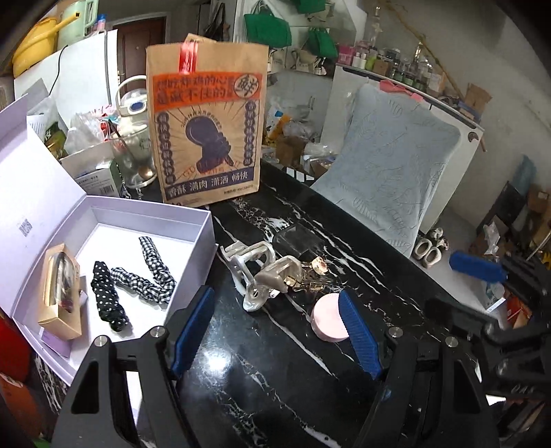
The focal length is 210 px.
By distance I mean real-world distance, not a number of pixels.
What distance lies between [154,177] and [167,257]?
19.6cm

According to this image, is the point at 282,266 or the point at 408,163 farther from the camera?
the point at 408,163

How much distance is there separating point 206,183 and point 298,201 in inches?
5.84

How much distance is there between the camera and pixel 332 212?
1.082 ft

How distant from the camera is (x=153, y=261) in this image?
196 millimetres

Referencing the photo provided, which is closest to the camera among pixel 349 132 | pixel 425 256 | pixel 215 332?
pixel 215 332

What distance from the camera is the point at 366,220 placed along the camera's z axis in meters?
0.720

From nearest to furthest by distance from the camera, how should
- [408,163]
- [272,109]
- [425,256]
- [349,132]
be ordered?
[408,163], [349,132], [425,256], [272,109]

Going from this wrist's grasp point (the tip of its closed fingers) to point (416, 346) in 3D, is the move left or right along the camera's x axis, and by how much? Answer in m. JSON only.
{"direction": "right", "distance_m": 0.055}

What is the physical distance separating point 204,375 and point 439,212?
164.6 cm

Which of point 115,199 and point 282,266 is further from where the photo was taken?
point 115,199

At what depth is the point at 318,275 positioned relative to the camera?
21.6cm

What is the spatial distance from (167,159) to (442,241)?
178.8 centimetres

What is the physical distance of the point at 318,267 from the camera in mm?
214

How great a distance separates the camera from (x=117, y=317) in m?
0.152

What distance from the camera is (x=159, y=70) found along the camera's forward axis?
0.484ft

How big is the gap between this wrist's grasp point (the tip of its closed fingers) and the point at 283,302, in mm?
96

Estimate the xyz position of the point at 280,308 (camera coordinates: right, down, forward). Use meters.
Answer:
(0.006, 0.079, 0.212)

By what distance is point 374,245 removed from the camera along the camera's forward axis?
0.289 m

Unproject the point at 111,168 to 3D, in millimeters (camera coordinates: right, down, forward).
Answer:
(-270, -108, 260)

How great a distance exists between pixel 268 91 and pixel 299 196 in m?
1.973

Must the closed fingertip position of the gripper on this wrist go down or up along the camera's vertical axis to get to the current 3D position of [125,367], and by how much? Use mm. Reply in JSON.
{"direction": "down", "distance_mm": 19}

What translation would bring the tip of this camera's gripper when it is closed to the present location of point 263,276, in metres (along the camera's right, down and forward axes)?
(-0.008, -0.004, 0.018)

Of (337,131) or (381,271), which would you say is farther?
(337,131)

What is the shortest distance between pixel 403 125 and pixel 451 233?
5.061 feet

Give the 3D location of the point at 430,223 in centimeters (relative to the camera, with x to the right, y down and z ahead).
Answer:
(117.2, -7.1, 127.4)

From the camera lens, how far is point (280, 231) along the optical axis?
0.948 ft
